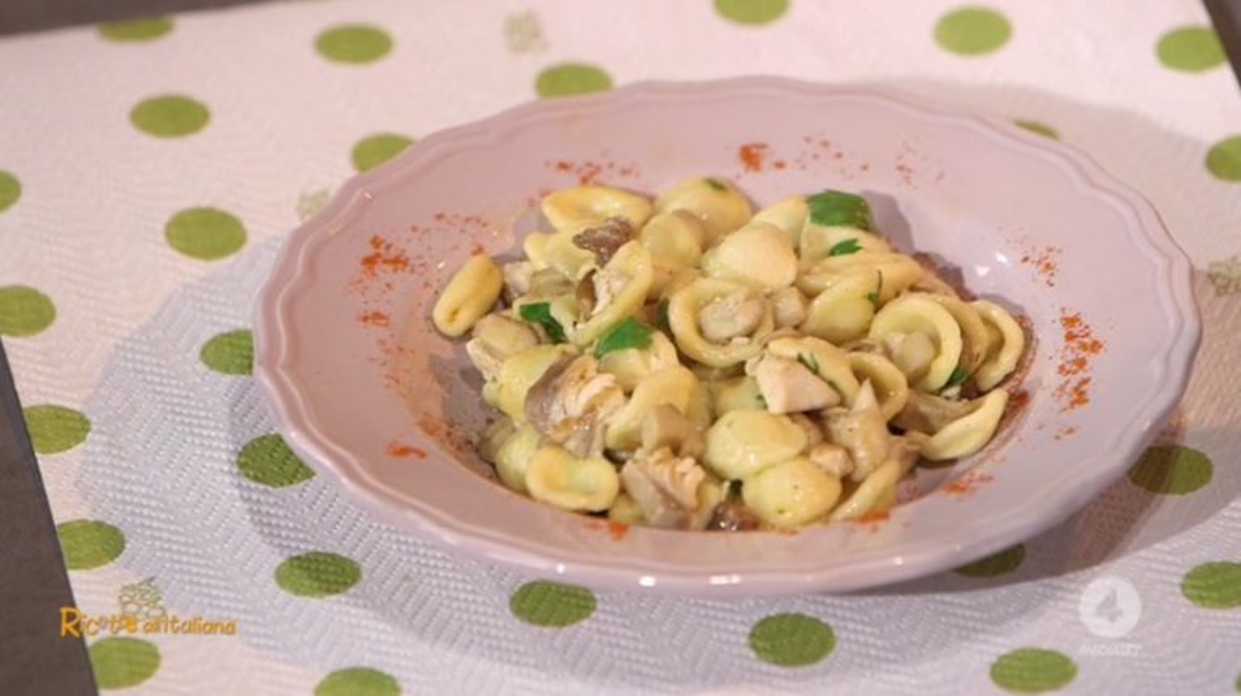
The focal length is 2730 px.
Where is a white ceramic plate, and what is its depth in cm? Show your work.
Position in the image: (773, 149)
Edge pixels: (256, 336), (1193, 310)
Apparent span = sqrt((1193 - 256)**2 + (336 - 310)**2) = 937 px
Physical span ~ 27.0 cm
Distance = focal length * physical span / apparent span = 2730 * 27.0 / 937 = 78.7 cm
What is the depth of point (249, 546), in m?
0.75
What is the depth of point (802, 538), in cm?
69.4
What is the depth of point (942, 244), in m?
0.83
